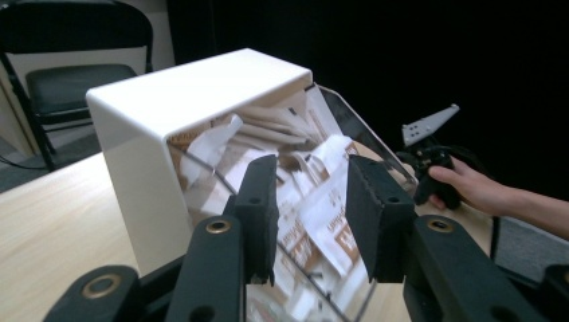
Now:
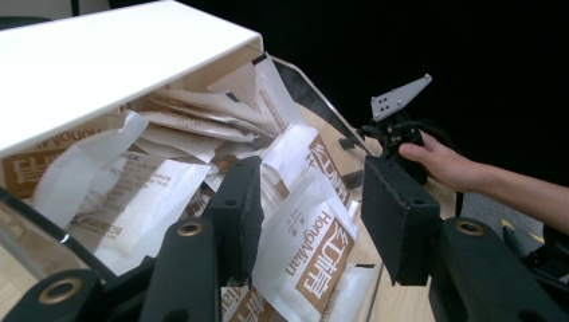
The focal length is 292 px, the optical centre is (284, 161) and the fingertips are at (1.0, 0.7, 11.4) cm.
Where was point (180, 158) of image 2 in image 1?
[258, 149]
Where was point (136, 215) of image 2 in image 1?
[230, 183]
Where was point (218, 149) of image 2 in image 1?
[279, 149]
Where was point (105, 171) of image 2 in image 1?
[215, 151]
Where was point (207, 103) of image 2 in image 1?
[272, 117]
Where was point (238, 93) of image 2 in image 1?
[295, 109]
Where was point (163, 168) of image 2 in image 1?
[247, 153]
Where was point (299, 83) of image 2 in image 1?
[339, 105]
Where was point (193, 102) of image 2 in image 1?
[263, 116]
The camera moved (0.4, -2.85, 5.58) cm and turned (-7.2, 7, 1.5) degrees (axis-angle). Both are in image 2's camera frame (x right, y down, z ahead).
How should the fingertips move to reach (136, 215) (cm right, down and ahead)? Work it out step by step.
Match in image 1: (230, 183)
Lens distortion: small
Corrected for the turn = (230, 183) rotated by (7.2, -7, -1.5) degrees = (192, 148)
Parallax in y = 148 − 215 = -67 px
Pixels from centre = 148 − 161 = -13 px
Depth = (focal length × move down − pixels from centre × move ahead) ÷ parallax = (292 × (-2.85) − (-13) × 5.58) ÷ (-67) = (-832.2 − (-72.54)) ÷ (-67) = -759.66 ÷ (-67) = 11.3 cm
Right of the camera = (x − centre x) × depth ÷ focal length = (136 − 284) × 11.3 ÷ 292 = -5.7 cm
Down from the camera = (y − centre y) × depth ÷ focal length = (215 − 161) × 11.3 ÷ 292 = 2.1 cm
From the fingertips = (right, down, depth) − fingertips = (-5.7, 2.1, 11.3) − (1.0, 0.7, 11.4) = (-6.7, 1.4, -0.1) cm
Between the fingers? no
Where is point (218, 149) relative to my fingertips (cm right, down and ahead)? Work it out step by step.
Match in image 1: (279, 149)
Lens distortion: small
Corrected for the turn = (279, 149) rotated by (7.2, -7, -1.5) degrees = (242, 112)
Parallax in y = 112 − 149 = -37 px
Pixels from centre = 112 − 161 = -49 px
Depth = (focal length × move down − pixels from centre × move ahead) ÷ parallax = (292 × (-2.85) − (-49) × 5.58) ÷ (-37) = (-832.2 − (-273.42)) ÷ (-37) = -558.78 ÷ (-37) = 15.1 cm
Right of the camera = (x − centre x) × depth ÷ focal length = (218 − 284) × 15.1 ÷ 292 = -3.4 cm
Down from the camera = (y − centre y) × depth ÷ focal length = (149 − 161) × 15.1 ÷ 292 = -0.6 cm
From the fingertips = (right, down, depth) − fingertips = (-3.4, -0.6, 15.1) − (1.0, 0.7, 11.4) = (-4.4, -1.3, 3.7) cm
Between the fingers? no
